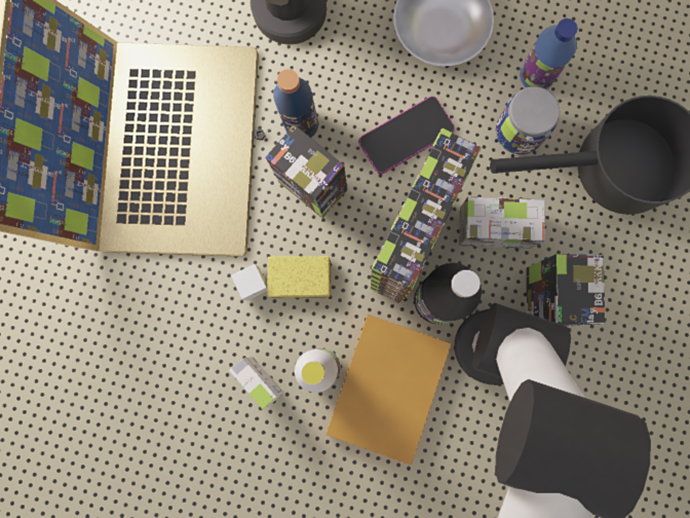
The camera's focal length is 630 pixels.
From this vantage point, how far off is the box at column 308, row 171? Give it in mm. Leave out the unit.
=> 890
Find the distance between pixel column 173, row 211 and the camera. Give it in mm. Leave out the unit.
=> 1027
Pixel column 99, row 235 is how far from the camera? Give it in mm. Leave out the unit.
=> 1024
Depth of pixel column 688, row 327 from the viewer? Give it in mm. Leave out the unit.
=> 986
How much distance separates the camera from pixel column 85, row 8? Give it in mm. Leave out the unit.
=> 1093
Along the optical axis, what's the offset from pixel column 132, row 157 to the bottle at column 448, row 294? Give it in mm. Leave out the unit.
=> -275
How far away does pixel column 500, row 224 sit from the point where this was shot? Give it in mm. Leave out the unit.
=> 937
